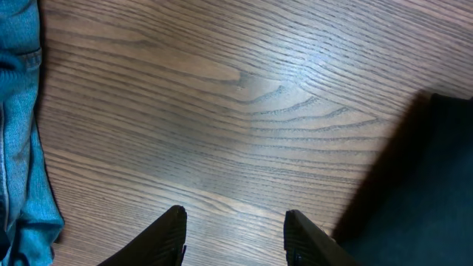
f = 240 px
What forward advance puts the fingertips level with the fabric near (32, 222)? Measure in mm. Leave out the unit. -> 107
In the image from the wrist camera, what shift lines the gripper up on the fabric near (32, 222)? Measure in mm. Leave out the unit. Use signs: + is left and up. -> 209, -116
